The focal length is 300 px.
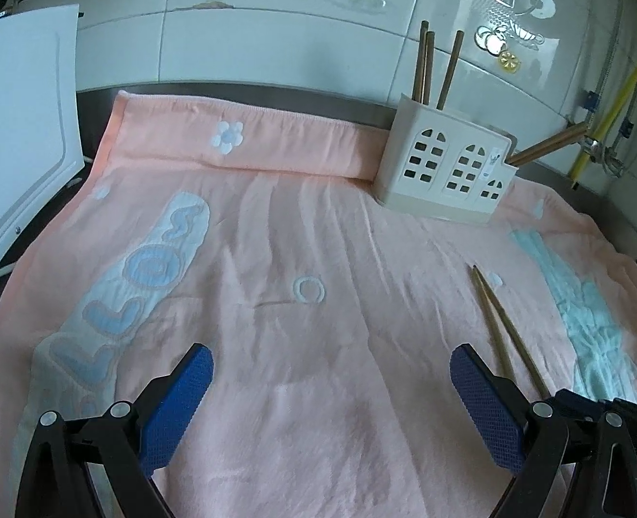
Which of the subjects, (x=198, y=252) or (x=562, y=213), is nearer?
(x=198, y=252)

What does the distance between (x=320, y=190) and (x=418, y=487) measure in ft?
1.085

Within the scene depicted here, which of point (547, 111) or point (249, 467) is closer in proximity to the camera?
point (249, 467)

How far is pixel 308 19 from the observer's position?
0.950ft

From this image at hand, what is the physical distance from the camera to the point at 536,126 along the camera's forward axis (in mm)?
388

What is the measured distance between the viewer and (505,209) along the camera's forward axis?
451 mm

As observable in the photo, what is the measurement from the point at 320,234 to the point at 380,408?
0.182m

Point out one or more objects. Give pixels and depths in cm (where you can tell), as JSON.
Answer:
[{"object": "dark counter", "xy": [242, 89], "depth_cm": 33.5}, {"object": "pink towel", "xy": [310, 433], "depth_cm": 15.5}, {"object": "white board", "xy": [6, 125]}]

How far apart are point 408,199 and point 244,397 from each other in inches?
12.08

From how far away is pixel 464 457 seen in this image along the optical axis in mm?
150

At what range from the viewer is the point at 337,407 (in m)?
0.171

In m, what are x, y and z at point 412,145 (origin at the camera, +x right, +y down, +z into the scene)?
(0.109, -0.135, 0.321)

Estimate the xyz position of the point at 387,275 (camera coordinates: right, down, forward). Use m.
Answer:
(0.064, 0.016, 0.274)

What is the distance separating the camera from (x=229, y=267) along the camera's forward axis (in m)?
0.244

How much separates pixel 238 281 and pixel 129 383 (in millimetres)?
119

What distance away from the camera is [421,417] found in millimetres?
172

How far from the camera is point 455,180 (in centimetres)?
34.8

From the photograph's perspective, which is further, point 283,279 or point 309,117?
point 309,117
